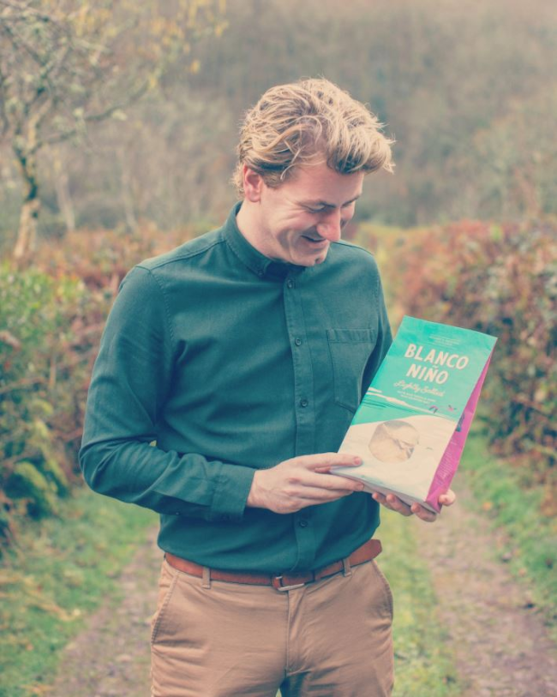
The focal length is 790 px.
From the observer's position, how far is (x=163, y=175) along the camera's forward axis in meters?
20.1

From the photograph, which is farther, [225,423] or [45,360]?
[45,360]

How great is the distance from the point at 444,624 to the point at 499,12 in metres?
36.2

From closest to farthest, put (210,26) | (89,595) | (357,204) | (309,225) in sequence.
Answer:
1. (309,225)
2. (89,595)
3. (210,26)
4. (357,204)

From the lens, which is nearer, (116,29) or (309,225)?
(309,225)

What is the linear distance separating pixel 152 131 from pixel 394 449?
71.9ft

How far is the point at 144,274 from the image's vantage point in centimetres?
202

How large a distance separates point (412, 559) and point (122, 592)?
2.01 meters

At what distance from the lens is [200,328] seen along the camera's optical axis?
203 cm

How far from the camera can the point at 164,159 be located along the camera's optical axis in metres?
21.0

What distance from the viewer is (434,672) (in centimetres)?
410

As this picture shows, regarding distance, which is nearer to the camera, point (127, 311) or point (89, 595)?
point (127, 311)

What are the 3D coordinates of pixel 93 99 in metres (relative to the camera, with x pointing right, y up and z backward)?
(-2.23, 3.00, -9.47)

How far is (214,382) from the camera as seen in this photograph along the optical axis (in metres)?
2.03

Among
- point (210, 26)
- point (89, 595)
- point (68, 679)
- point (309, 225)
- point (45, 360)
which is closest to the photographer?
point (309, 225)

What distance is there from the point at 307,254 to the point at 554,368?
4.48 metres

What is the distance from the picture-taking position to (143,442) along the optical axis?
204 cm

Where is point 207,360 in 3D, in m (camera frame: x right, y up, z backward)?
(-0.18, -0.03, -2.03)

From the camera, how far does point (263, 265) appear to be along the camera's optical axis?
209 cm

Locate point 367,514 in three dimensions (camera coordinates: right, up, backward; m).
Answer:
(0.25, -0.47, -2.22)

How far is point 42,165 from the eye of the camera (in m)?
18.7

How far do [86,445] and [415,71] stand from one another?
37.0 meters

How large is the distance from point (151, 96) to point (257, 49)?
25361 mm
